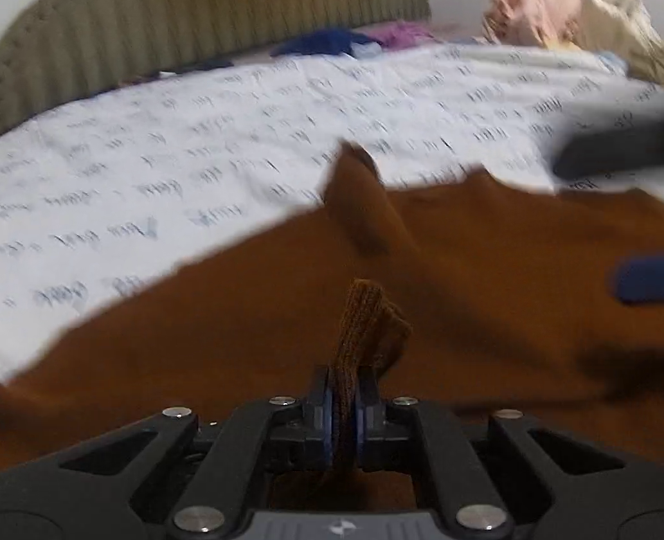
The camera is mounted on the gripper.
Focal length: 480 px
Q1. So how far away from us is pixel 234,42 in this picture (millimeters)? No need to be exact. Use a full sentence.
A1. Relative to the camera, pixel 234,42 sits at a depth of 1400 millimetres.

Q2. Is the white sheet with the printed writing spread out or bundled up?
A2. The white sheet is spread out across the bed.

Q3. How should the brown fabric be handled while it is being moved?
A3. It should be lifted slowly and gently so that the knit does not stretch or snag.

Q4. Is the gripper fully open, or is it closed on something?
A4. Closed on something

Q5. Which one is deeper in the image, pixel 452,371 or pixel 251,413? Use a full sentence.
A5. Comparing how far pixel 251,413 and pixel 452,371 are from the camera, the farther is pixel 452,371.

Q6. Range to the brown knit garment near 476,297 (millimeters)? No need to be exact. Use a full sentence.
A6. The brown knit garment near 476,297 appears at a camera distance of 219 millimetres.

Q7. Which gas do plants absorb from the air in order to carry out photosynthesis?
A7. Plants absorb carbon dioxide for photosynthesis.

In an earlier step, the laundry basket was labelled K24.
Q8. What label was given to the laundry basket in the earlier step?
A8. K24

Q9. Which is closer to where the photo was taken from, pixel 179,99 or pixel 583,362? Use a full sentence.
A9. In this photo, of pixel 179,99 and pixel 583,362, the one closer to the camera is pixel 583,362.

